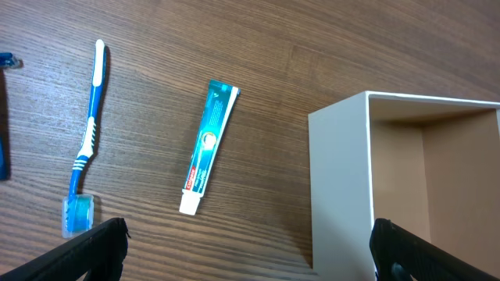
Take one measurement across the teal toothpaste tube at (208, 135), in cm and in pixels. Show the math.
True size ≈ 14.2 cm
Edges: (183, 212), (225, 84)
Size in pixels = √((225 − 183)² + (212 − 84)²) = 135 px
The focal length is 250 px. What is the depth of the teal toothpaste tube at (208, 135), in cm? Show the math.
Distance = focal length × true size / size in pixels = 250 × 14.2 / 135 = 26.3 cm
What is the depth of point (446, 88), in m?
0.384
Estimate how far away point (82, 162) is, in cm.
23.2
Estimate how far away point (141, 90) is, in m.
0.262
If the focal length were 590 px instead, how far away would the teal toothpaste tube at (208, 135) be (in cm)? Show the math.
Distance = focal length × true size / size in pixels = 590 × 14.2 / 135 = 62.1 cm
